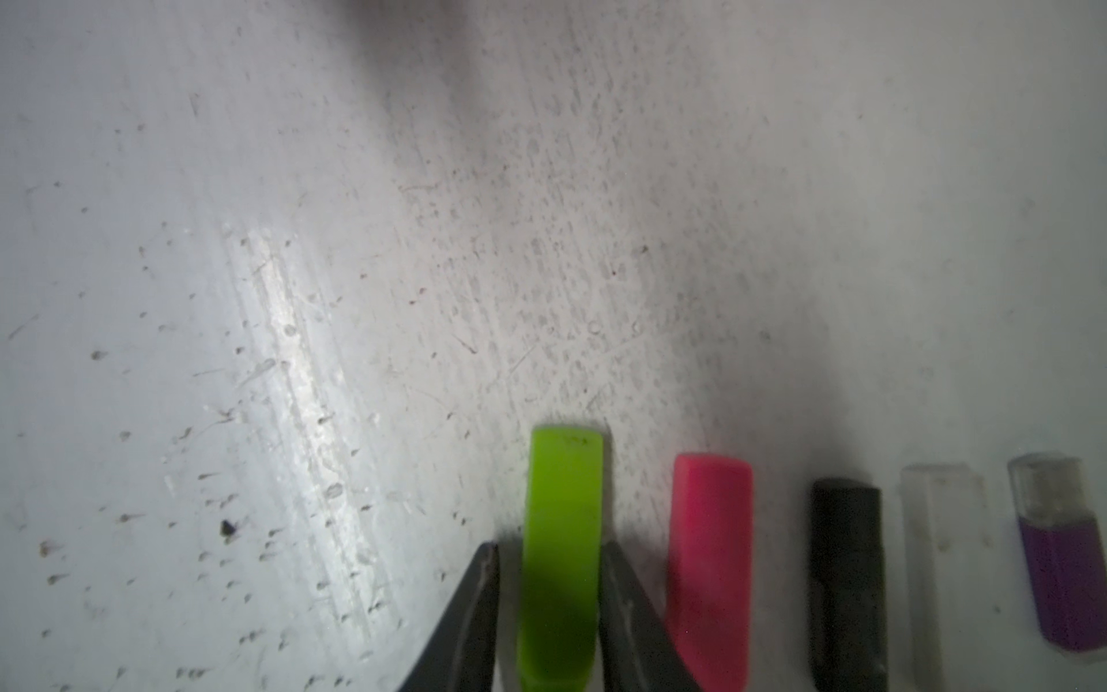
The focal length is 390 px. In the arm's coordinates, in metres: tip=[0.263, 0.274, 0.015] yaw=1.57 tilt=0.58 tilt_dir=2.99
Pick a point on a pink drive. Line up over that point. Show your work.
Pink drive: at (710, 557)
Going straight down, the gripper lands at: (552, 564)
Error right in the image ≈ 0.039 m
Error up in the image ≈ 0.001 m
Image right, in the arm's axes = (cos(yaw), sin(yaw)) = (cos(1.57), sin(1.57)) = (0.001, 1.000)
Image up, in the arm's axes = (-sin(yaw), cos(yaw)) = (-1.000, 0.001)
Move = error right × image right + error up × image up = 0.039 × (0.001, 1.000) + 0.001 × (-1.000, 0.001) = (-0.001, 0.039) m
Goal = tip + move = (0.263, 0.274) + (-0.001, 0.039) = (0.262, 0.313) m
Length of the move = √((-0.001)² + 0.039²) = 0.039 m
Lined up before moving (within 0.02 m)? 0.039 ≥ 0.02, so no
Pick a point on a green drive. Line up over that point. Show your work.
Green drive: at (559, 508)
Going straight down, the gripper lands at: (552, 564)
Error right in the image ≈ 0.001 m
Error up in the image ≈ 0.013 m
Image right, in the arm's axes = (cos(yaw), sin(yaw)) = (cos(1.57), sin(1.57)) = (0.001, 1.000)
Image up, in the arm's axes = (-sin(yaw), cos(yaw)) = (-1.000, 0.001)
Move = error right × image right + error up × image up = 0.001 × (0.001, 1.000) + 0.013 × (-1.000, 0.001) = (-0.013, 0.001) m
Goal = tip + move = (0.263, 0.274) + (-0.013, 0.001) = (0.250, 0.275) m
Length of the move = √((-0.013)² + 0.001²) = 0.013 m
Lined up before moving (within 0.02 m)? 0.013 < 0.02, so yes
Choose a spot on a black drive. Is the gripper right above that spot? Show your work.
Black drive: at (848, 575)
Going straight down, the gripper lands at: (552, 564)
Error right in the image ≈ 0.076 m
Error up in the image ≈ -0.004 m
Image right, in the arm's axes = (cos(yaw), sin(yaw)) = (cos(1.57), sin(1.57)) = (0.001, 1.000)
Image up, in the arm's axes = (-sin(yaw), cos(yaw)) = (-1.000, 0.001)
Move = error right × image right + error up × image up = 0.076 × (0.001, 1.000) + (-0.004) × (-1.000, 0.001) = (0.004, 0.076) m
Goal = tip + move = (0.263, 0.274) + (0.004, 0.076) = (0.267, 0.350) m
Length of the move = √(0.004² + 0.076²) = 0.076 m
Lined up (within 0.02 m)? 0.076 ≥ 0.02, so no
